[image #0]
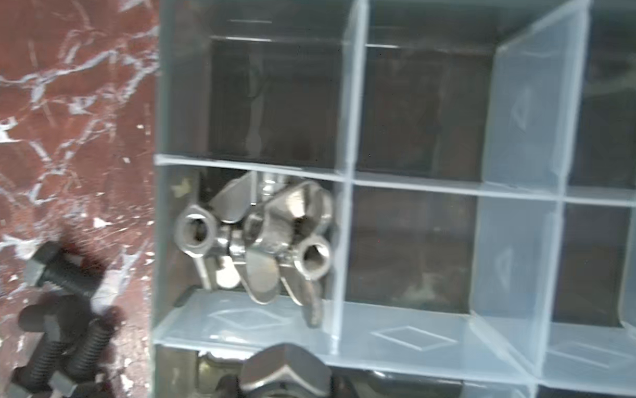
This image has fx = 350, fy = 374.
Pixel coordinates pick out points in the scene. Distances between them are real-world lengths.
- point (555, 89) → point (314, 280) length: 0.11 m.
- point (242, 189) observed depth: 0.16 m.
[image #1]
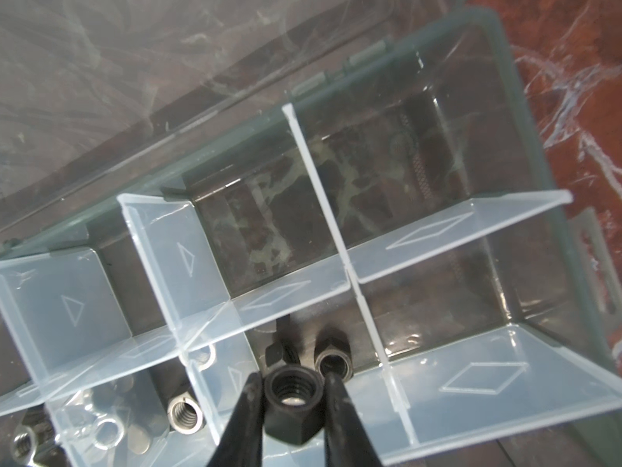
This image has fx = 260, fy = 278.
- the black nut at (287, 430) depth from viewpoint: 0.08 m.
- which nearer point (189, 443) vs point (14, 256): Point (14, 256).
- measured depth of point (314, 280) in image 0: 0.16 m.
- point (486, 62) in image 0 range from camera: 0.18 m.
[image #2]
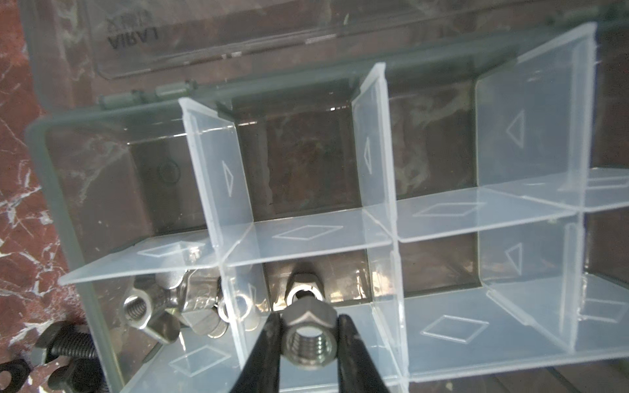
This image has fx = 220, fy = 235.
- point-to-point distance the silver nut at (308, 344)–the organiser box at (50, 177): 0.13 m.
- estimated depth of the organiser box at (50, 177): 0.10 m.
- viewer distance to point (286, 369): 0.11 m.
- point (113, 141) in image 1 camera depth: 0.15 m.
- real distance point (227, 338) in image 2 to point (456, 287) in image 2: 0.16 m.
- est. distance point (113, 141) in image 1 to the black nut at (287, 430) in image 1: 0.17 m.
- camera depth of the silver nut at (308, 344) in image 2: 0.09 m.
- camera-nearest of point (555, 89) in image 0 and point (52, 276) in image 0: Point (555, 89) in image 0.
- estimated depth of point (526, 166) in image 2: 0.11 m.
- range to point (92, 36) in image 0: 0.17 m.
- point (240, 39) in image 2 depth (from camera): 0.13 m.
